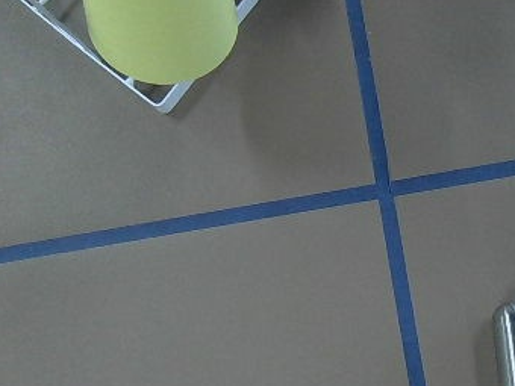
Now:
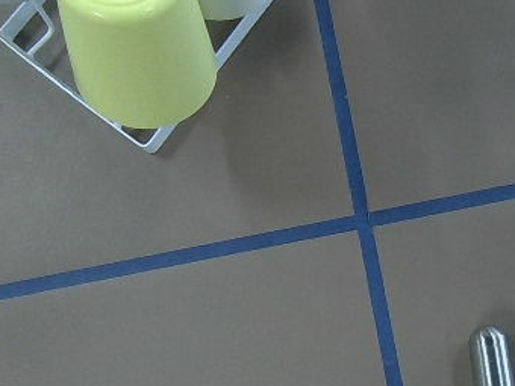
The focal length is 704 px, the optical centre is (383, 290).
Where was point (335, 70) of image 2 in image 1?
[358, 31]
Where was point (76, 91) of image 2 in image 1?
[88, 43]
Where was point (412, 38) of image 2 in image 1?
[440, 0]
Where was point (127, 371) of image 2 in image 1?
[136, 340]
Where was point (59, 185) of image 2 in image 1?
[68, 144]
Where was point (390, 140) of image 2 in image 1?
[414, 106]
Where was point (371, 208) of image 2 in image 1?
[393, 177]
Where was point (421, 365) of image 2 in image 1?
[441, 341]
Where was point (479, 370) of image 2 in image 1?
[502, 347]
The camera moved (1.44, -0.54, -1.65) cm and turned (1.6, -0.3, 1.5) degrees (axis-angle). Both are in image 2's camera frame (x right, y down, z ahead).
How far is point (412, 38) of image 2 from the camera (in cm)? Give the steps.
Match in image 1: (440, 0)
Lens distortion: small
Corrected for the turn = (440, 0) rotated by (-1.6, 0.3, -1.5) degrees = (436, 21)
Disparity in x = 436 - 412 = 24 px
Pixels from centre = 436 - 383 = 53 px
Depth = (focal length * move right - pixels from centre * move ahead) / disparity = (704 * 1.44 - 53 * (-1.65)) / 24 = (1013.76 - (-87.45)) / 24 = 1101.21 / 24 = 45.9 cm
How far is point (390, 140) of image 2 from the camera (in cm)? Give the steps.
Match in image 1: (414, 106)
Lens distortion: small
Corrected for the turn = (414, 106) rotated by (-1.6, 0.3, -1.5) degrees = (413, 126)
Disparity in x = 413 - 390 = 23 px
Pixels from centre = 413 - 383 = 30 px
Depth = (focal length * move right - pixels from centre * move ahead) / disparity = (704 * 1.44 - 30 * (-1.65)) / 23 = (1013.76 - (-49.5)) / 23 = 1063.26 / 23 = 46.2 cm
